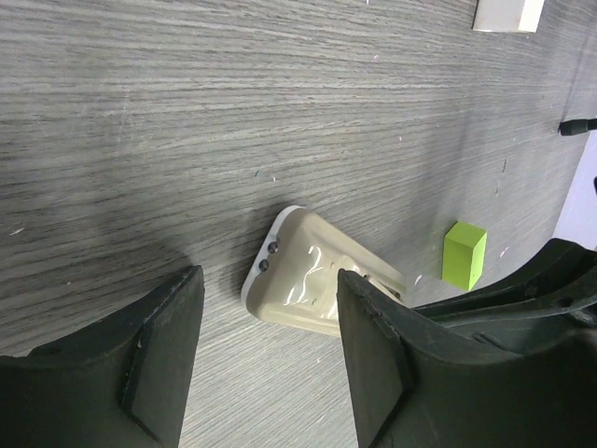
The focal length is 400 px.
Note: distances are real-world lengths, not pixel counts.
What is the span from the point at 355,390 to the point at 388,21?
0.160m

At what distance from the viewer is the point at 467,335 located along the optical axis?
0.719 feet

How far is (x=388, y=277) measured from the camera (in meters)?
0.228

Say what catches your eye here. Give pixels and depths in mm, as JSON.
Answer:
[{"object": "bright green block", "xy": [465, 254], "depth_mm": 322}]

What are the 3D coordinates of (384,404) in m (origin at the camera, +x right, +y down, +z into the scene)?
(0.018, 0.038, 0.085)

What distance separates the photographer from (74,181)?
107mm

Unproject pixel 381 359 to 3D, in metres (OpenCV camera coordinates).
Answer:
(0.018, 0.029, 0.088)

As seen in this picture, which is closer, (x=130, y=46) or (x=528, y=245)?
(x=130, y=46)

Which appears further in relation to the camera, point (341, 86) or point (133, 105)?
point (341, 86)

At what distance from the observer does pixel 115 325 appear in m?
0.088

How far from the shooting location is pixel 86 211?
112 millimetres

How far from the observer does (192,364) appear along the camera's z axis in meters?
0.130

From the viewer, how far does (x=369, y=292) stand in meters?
0.116

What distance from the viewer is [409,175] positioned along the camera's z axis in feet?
0.821

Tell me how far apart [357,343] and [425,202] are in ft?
0.621

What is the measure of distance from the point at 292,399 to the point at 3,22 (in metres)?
0.219

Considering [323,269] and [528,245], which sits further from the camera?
[528,245]

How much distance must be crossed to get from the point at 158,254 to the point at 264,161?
0.177ft
